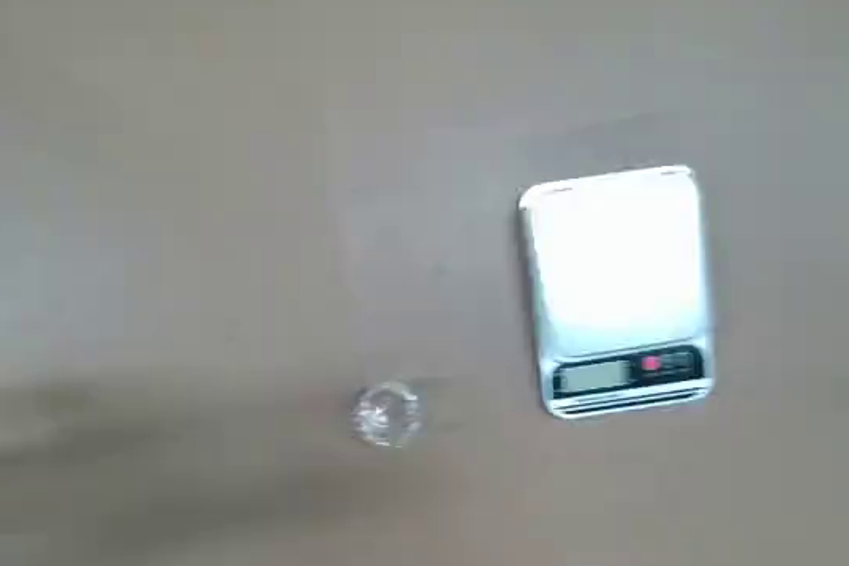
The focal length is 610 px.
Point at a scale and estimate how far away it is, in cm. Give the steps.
Position in the image: (614, 242)
Edge pixels: (606, 174), (633, 408)
Size in the image = √((633 − 606)² + (408 − 174)²) = 236 px
Physical size ≈ 20.4 cm
Distance = focal length × physical size / size in the image = 610 × 20.4 / 236 = 52.7 cm
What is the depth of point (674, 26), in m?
0.515
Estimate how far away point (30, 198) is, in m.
0.528
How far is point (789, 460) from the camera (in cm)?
56.6
